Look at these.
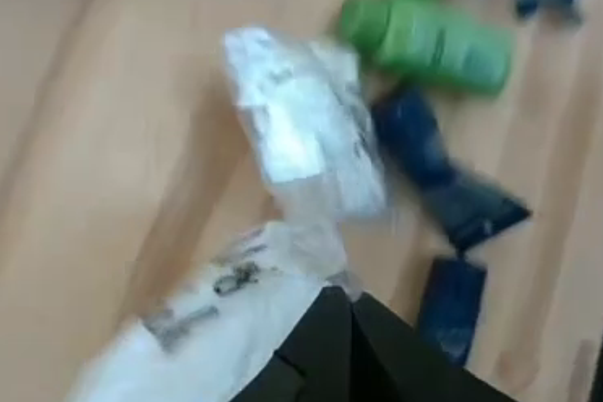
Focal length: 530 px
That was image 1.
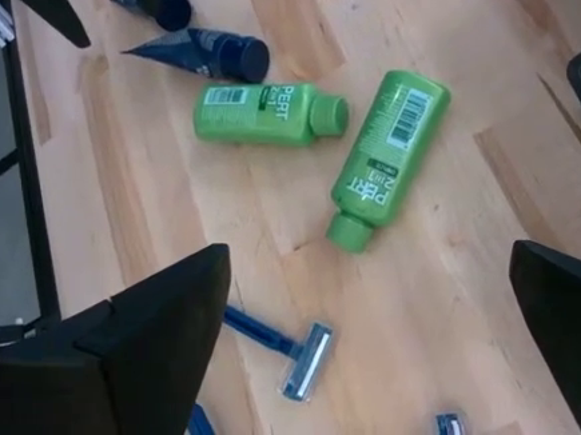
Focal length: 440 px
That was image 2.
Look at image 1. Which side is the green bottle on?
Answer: right
